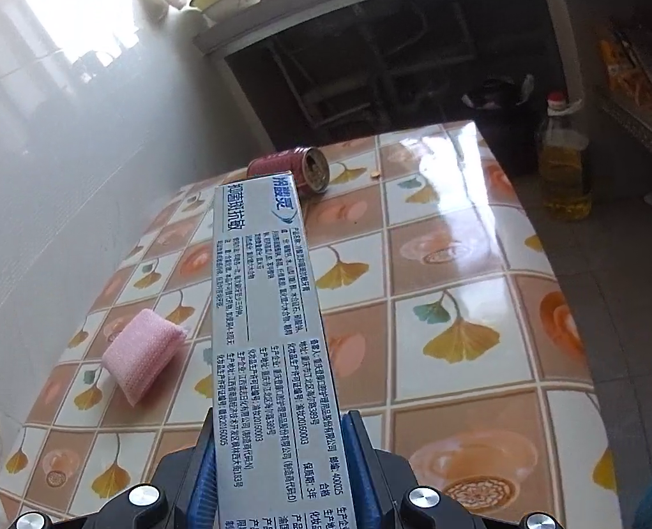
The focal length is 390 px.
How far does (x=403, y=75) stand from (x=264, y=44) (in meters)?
0.54

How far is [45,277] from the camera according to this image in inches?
19.52

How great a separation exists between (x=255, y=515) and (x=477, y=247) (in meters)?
0.30

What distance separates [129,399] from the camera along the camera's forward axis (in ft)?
1.06

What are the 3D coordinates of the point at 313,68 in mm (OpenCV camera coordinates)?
(-35, -798, 1448)

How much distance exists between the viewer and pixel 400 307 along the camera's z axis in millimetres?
313

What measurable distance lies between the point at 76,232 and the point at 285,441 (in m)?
0.64

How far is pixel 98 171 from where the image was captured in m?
0.64

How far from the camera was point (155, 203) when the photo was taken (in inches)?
30.49

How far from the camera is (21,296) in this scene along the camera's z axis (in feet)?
1.48

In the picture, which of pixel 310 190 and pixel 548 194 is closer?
pixel 310 190

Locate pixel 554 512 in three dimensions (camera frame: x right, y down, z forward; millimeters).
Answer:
(129, 125, 154)

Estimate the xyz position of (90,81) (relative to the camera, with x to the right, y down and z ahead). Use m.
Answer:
(-0.462, -0.402, 0.640)

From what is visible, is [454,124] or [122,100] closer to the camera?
[454,124]

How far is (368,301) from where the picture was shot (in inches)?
13.14

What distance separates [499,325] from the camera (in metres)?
0.26

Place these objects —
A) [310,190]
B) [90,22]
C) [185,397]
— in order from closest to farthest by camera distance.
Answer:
1. [185,397]
2. [310,190]
3. [90,22]

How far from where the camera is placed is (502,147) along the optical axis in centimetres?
110.1

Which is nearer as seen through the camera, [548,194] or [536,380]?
[536,380]

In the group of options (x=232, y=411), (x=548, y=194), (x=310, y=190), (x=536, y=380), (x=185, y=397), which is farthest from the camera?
(x=548, y=194)

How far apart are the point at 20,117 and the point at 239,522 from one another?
0.71m

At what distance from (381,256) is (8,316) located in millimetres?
508

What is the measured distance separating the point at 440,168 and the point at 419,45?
1.04 m
